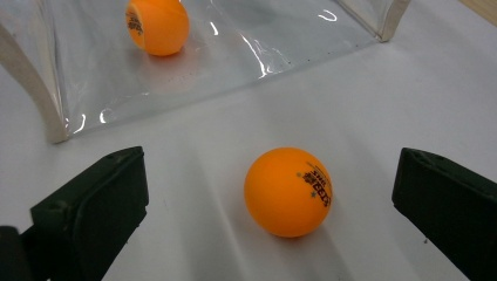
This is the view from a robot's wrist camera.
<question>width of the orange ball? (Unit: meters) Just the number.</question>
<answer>0.037</answer>
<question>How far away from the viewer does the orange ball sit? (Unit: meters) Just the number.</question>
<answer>0.098</answer>
